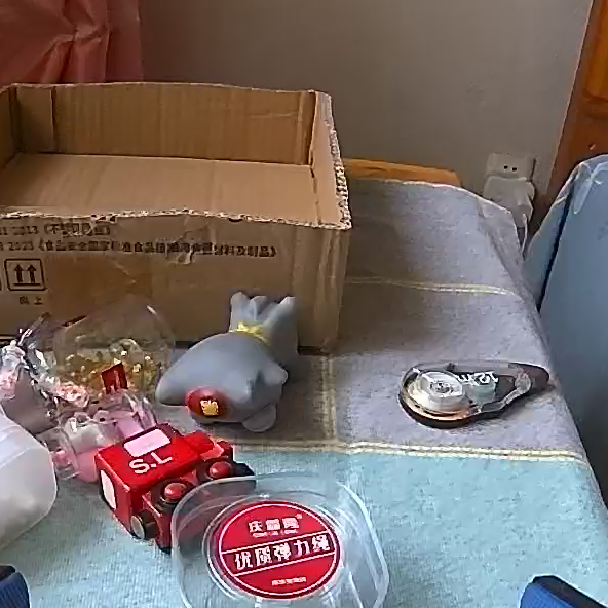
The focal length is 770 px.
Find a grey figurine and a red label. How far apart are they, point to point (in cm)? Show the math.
Grey figurine: pixel (237, 365), depth ≈ 34.1 cm
Red label: pixel (278, 580), depth ≈ 25.4 cm
Gap in the image plane ≈ 7.9 cm
Depth gap = 34.1 − 25.4 = 8.7 cm
Total distance = √(gap in the image plane² + depth gap²) = √(7.9² + 8.7²) = 11.8 cm
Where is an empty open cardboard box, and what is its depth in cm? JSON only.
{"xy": [119, 231], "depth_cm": 36.3}
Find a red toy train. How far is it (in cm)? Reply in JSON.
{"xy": [165, 478], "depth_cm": 30.5}
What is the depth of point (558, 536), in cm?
33.0
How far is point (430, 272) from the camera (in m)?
0.501
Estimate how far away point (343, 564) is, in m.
0.263
